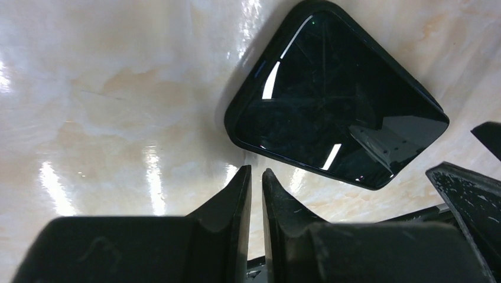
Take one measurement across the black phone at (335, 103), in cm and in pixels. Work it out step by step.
Real size: about 7.6 cm
Edge pixels: (281, 160), (385, 52)
Apparent size = sqrt((385 - 281)^2 + (160 - 52)^2) = 150 px
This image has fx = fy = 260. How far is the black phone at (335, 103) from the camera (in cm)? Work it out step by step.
Distance = focal length * real size / apparent size = 260 * 7.6 / 150 = 13.2 cm
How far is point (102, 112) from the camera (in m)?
0.104
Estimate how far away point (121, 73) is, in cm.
9.7
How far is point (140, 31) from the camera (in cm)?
9.1
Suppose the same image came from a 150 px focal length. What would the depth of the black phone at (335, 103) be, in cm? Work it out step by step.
Distance = focal length * real size / apparent size = 150 * 7.6 / 150 = 7.6 cm
